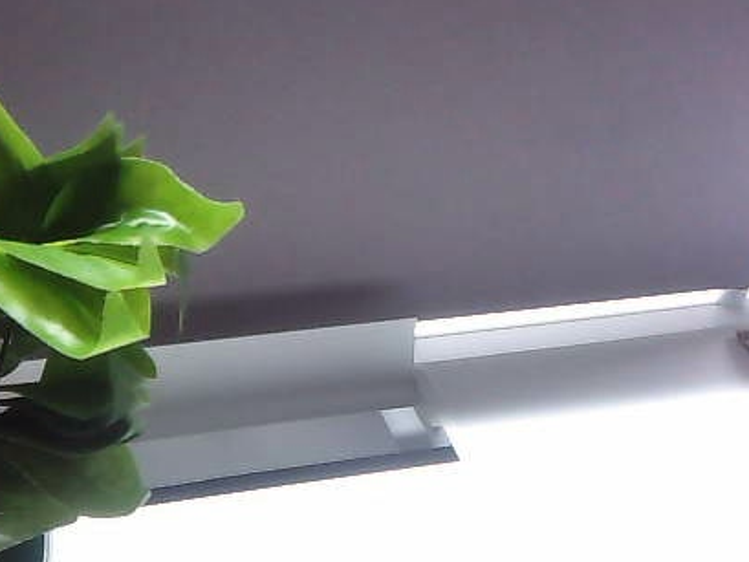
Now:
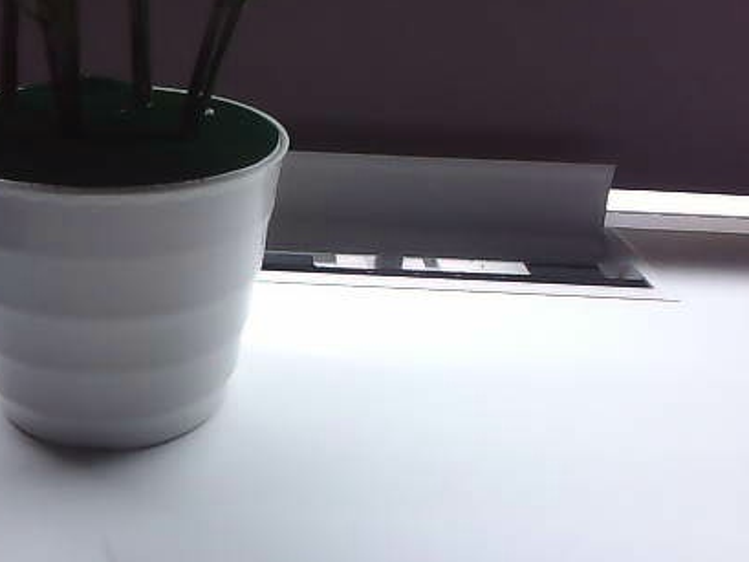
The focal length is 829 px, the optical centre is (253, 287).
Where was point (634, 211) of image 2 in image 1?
[443, 331]
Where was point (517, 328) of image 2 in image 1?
[337, 553]
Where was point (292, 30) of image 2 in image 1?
hidden
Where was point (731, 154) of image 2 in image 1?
[525, 276]
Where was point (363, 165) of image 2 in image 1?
[171, 354]
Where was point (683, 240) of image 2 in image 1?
[489, 369]
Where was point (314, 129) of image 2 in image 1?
hidden
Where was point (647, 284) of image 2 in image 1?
[457, 450]
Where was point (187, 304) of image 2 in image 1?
out of view
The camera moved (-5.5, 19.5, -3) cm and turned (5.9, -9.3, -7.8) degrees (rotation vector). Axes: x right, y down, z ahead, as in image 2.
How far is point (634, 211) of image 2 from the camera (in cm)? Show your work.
In image 1: (443, 331)
Lens distortion: small
With the camera's turn undone = (443, 331) rotated by (-5.9, 9.3, 7.8) degrees = (580, 459)
Parallax in y = 459 - 211 = 248 px
Pixels from centre = 459 - 287 = 172 px
Depth = (focal length * move down - pixels from centre * move ahead) / parallax = (829 * 19.5 - 172 * (-3)) / 248 = (16165.5 - (-516)) / 248 = 16681.5 / 248 = 67.3 cm
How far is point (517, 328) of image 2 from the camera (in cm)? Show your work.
In image 1: (337, 553)
Lens distortion: small
With the camera's turn undone = (337, 553) rotated by (-5.9, 9.3, 7.8) degrees = (436, 679)
Parallax in y = 679 - 328 = 351 px
Pixels from centre = 679 - 287 = 392 px
Depth = (focal length * move down - pixels from centre * move ahead) / parallax = (829 * 19.5 - 392 * (-3)) / 351 = (16165.5 - (-1176)) / 351 = 17341.5 / 351 = 49.4 cm
